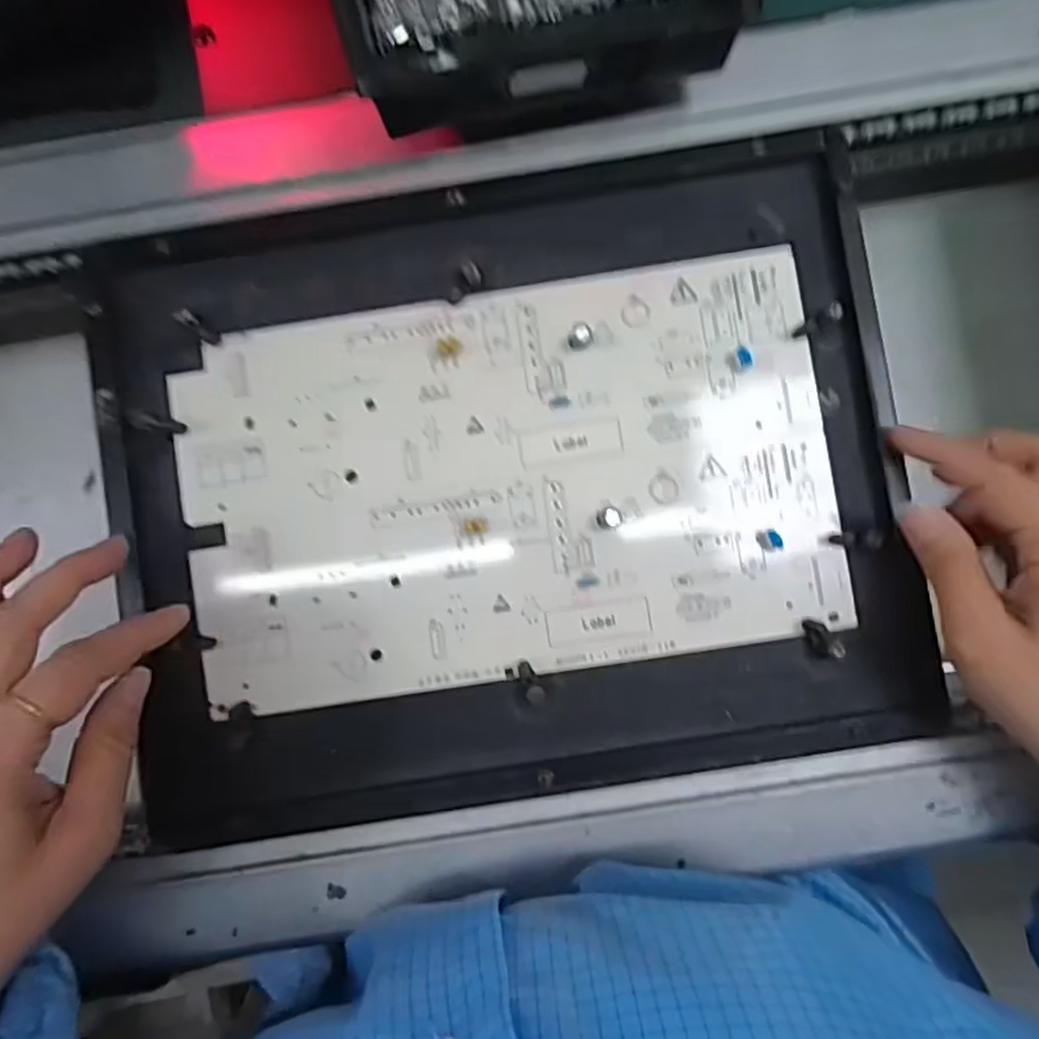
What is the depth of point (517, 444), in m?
0.315
